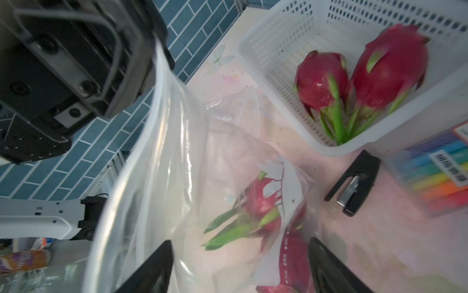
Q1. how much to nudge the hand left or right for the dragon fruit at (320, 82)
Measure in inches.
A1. Roughly 5.7 in to the right.

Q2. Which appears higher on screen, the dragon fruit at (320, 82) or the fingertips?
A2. In the photo, the dragon fruit at (320, 82) appears higher than the fingertips.

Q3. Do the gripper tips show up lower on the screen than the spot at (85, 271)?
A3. No.

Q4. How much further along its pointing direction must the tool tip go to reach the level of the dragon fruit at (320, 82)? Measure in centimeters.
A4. Estimated 24.6 cm.

